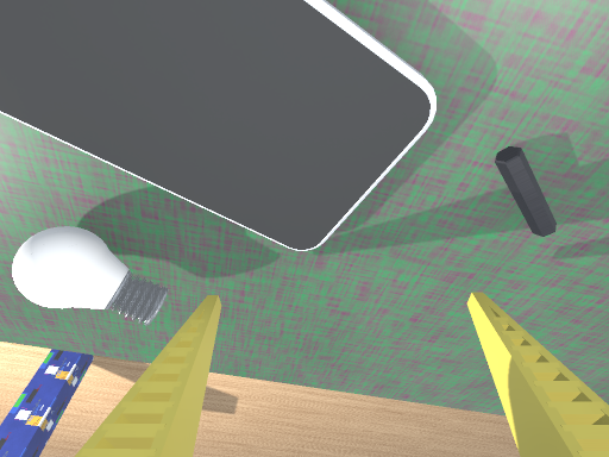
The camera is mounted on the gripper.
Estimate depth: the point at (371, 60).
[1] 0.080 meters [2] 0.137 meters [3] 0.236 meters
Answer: 1
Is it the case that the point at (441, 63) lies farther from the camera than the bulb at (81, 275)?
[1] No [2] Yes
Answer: 1
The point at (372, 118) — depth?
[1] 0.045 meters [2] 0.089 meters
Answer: 2
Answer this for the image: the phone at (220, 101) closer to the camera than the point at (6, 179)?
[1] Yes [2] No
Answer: 1
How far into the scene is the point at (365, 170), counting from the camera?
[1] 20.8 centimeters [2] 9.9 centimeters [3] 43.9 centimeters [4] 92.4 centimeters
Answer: 2
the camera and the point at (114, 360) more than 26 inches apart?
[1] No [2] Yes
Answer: 2
